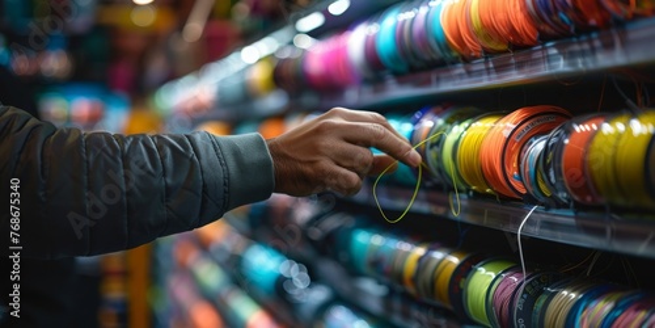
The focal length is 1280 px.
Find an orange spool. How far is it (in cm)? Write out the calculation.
Position in the image: (512, 144)
Endpoints: (489, 184), (544, 105)
Span in pixels = √((544 − 489)² + (184 − 105)²) = 96 px
Actual span ≈ 10.8 cm
Depth = focal length × actual span / span in pixels = 1280 × 10.8 / 96 = 144.0 cm
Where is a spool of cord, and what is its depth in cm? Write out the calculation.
Position in the image: (605, 159)
Endpoints: (599, 204), (613, 116)
Span in pixels = √((613 − 599)² + (204 − 116)²) = 89 px
Actual span ≈ 8.8 cm
Depth = focal length × actual span / span in pixels = 1280 × 8.8 / 89 = 126.6 cm
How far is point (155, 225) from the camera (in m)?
1.479
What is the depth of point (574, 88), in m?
1.520
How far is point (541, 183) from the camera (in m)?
1.382
